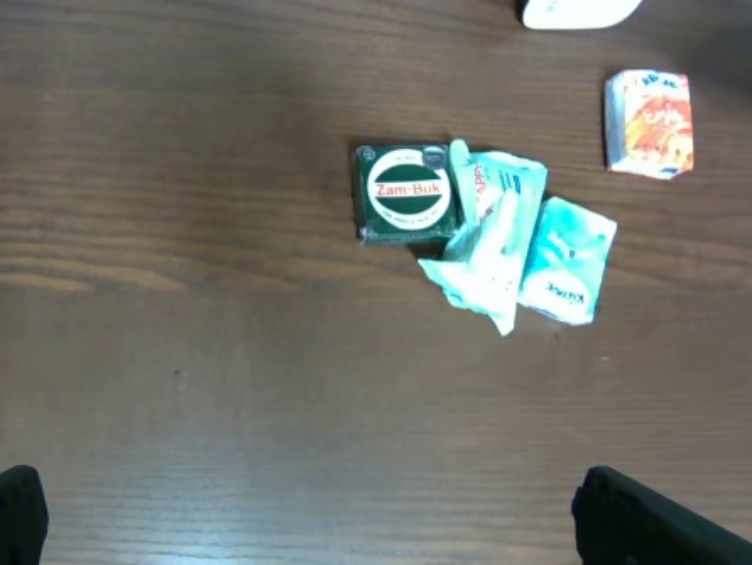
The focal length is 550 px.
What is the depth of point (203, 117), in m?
0.38
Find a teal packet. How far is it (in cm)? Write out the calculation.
Position in the image: (577, 230)
Edges: (553, 317), (582, 208)
Apparent size = sqrt((582 - 553)^2 + (317 - 208)^2) = 113 px
Physical size: about 7.8 cm
Depth = focal length * physical size / apparent size = 550 * 7.8 / 113 = 38.0 cm
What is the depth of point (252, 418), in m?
0.35
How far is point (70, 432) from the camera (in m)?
0.34
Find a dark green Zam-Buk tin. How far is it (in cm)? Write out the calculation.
Position in the image: (408, 208)
Edges: (357, 194), (453, 194)
Apparent size = 453 - 357 = 96 px
Physical size: about 6.4 cm
Depth = focal length * physical size / apparent size = 550 * 6.4 / 96 = 36.7 cm
